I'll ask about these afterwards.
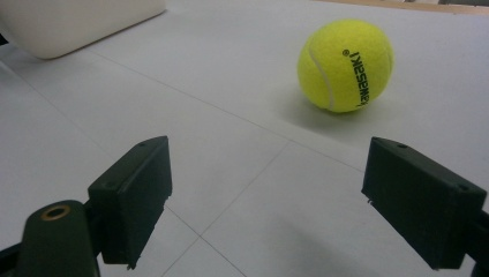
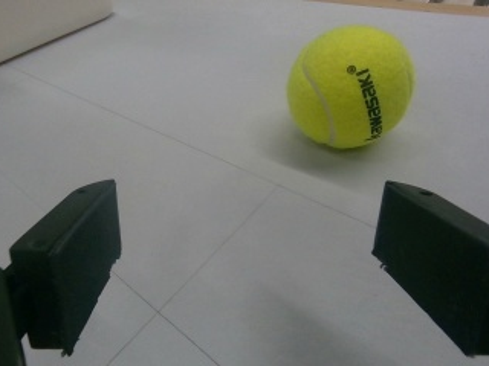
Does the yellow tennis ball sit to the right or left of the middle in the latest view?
Right.
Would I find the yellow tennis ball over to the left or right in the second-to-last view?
Right.
